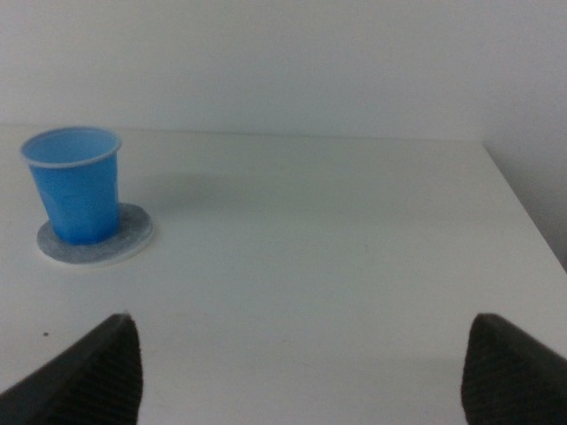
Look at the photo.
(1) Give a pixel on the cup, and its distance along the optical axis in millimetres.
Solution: (75, 185), 379 millimeters
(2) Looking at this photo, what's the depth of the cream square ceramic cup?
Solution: cream square ceramic cup not found
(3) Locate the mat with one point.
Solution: (135, 227)
